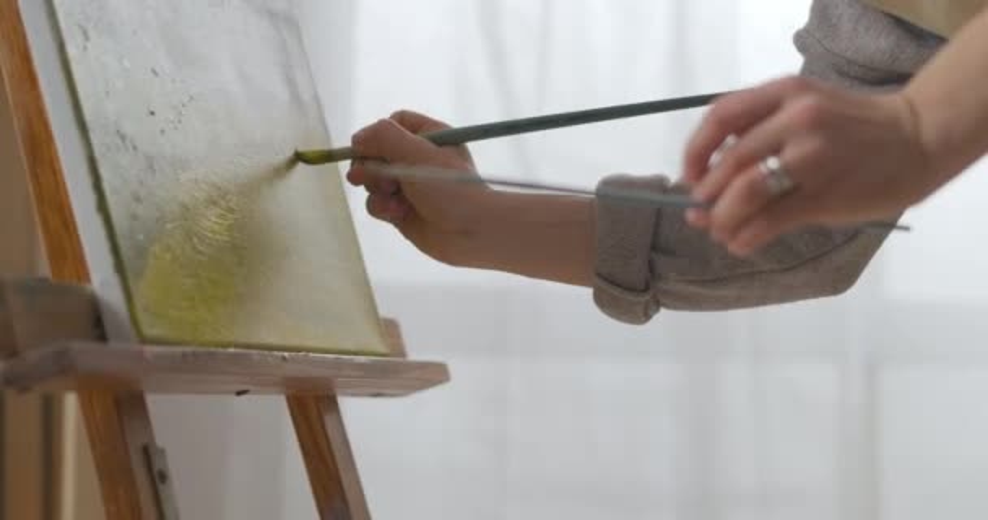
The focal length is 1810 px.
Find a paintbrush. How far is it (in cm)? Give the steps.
Pixel: (559, 187)
Opposite edges: (369, 168), (905, 226)
Span in the image = √((905 − 369)² + (226 − 168)²) = 539 px
Actual span ≈ 30.0 cm
Distance from the camera = focal length × actual span ÷ span in the image = 1810 × 30.0 ÷ 539 = 100.7 cm
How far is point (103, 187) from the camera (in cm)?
97.5
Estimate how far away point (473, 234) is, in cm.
120.9
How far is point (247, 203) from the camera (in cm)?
109.1
